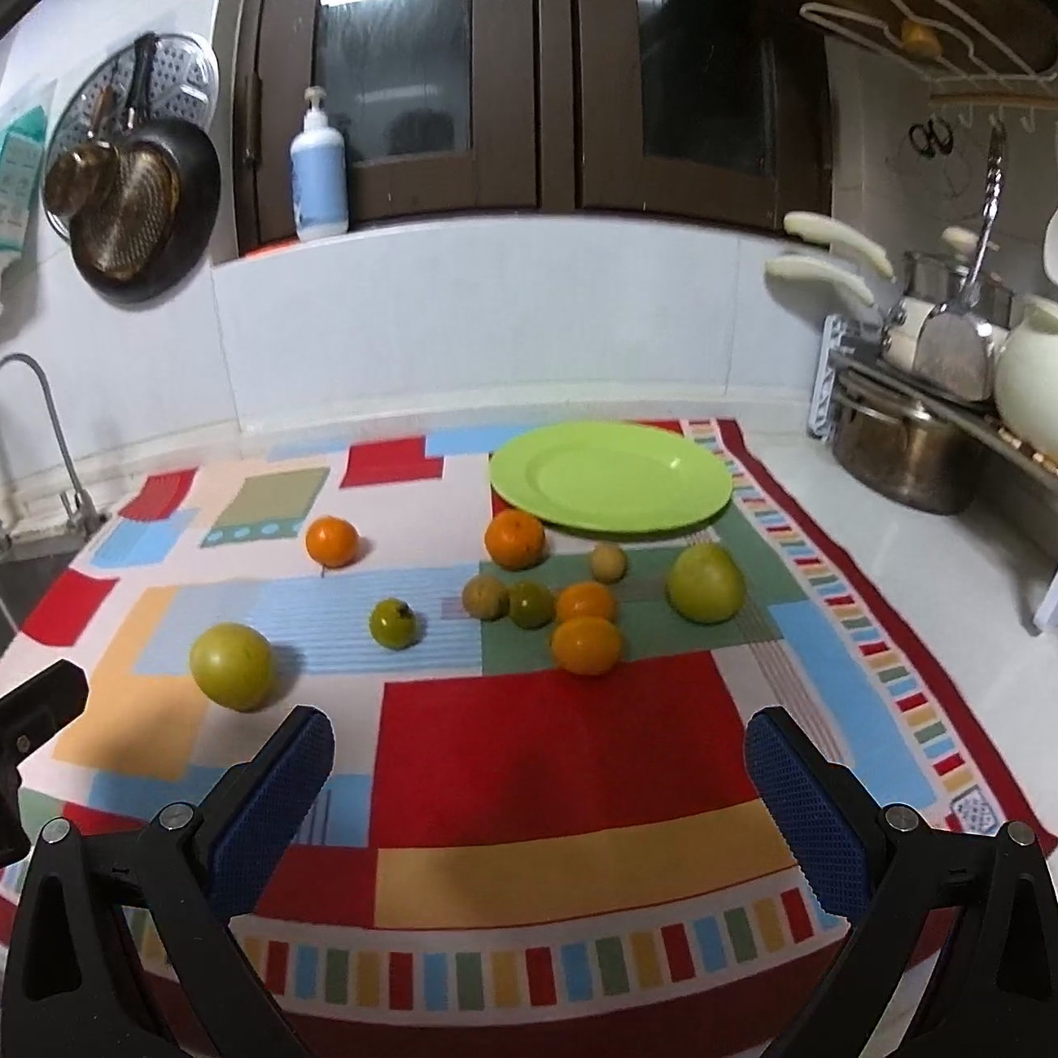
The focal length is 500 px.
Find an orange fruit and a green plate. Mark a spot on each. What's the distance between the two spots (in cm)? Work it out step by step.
Orange fruit: at (583, 644), depth ≈ 25.8 cm
Green plate: at (579, 475), depth ≈ 46.1 cm
Offset across the image ≈ 12.3 cm
Depth offset = 46.1 − 25.8 = 20.3 cm
Distance = √(offset across the image² + depth offset²) = √(12.3² + 20.3²) = 23.7 cm
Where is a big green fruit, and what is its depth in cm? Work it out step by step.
Location: (705, 582)
Edge pixels: (677, 556), (735, 614)
Apparent size = √((735 − 677)² + (614 − 556)²) = 82 px
Actual size ≈ 4.9 cm
Distance = focal length × actual size ÷ apparent size = 500 × 4.9 ÷ 82 = 29.9 cm
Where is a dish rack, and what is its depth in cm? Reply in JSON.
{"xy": [850, 347], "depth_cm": 48.9}
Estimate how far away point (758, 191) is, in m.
0.465
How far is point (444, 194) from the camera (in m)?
0.450
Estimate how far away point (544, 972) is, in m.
0.142
